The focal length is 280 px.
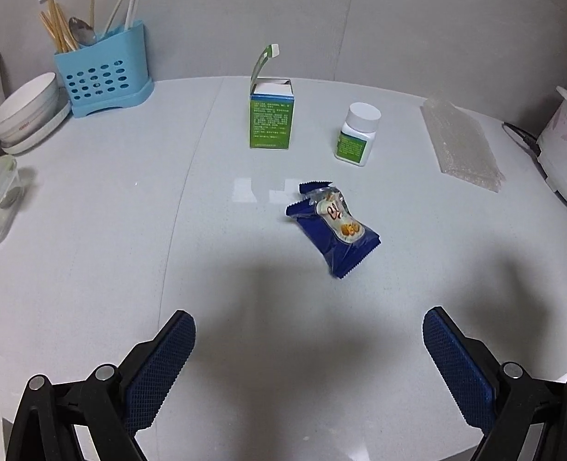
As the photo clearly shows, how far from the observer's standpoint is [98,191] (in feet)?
0.93

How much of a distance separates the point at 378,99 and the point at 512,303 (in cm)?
37.8

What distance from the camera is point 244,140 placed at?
340 mm

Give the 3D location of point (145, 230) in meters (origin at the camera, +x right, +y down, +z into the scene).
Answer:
(-0.138, -0.001, 0.260)

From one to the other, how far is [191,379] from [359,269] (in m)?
0.17

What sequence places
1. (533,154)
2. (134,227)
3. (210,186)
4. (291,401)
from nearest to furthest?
1. (291,401)
2. (134,227)
3. (210,186)
4. (533,154)

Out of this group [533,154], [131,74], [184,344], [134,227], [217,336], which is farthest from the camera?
[533,154]

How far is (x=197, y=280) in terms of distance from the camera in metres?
0.23

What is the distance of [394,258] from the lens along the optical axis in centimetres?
25.9

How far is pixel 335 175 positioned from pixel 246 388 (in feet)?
0.78

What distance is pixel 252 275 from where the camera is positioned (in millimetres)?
242

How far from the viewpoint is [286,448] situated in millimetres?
163

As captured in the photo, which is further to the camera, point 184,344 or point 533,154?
point 533,154

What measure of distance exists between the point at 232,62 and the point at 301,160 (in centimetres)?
24.5

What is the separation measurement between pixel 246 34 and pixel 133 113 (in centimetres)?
21.6

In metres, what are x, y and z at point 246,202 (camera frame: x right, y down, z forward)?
(-0.038, -0.028, 0.285)

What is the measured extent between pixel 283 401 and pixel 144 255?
0.18 m

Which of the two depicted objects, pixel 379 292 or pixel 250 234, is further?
pixel 250 234

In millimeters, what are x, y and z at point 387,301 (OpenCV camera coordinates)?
(91, 63, 234)

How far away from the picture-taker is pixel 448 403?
180mm

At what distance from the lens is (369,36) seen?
36.8cm

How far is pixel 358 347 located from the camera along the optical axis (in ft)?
0.69

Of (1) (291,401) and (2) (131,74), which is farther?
(2) (131,74)
